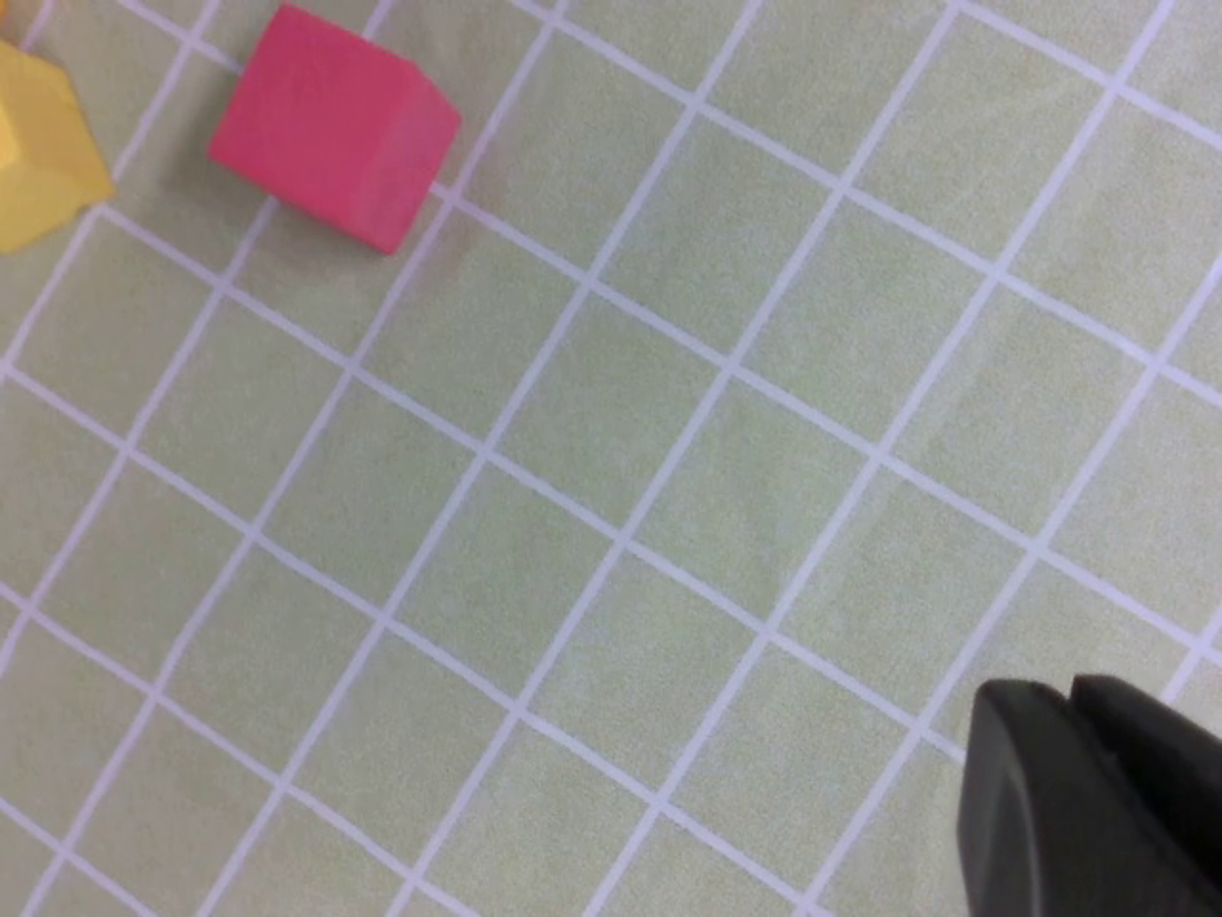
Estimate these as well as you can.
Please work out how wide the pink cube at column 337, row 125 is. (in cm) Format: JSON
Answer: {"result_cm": 4.6}
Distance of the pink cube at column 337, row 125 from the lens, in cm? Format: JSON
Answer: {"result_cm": 24.5}
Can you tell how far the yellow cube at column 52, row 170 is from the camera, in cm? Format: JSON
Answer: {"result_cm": 26.7}
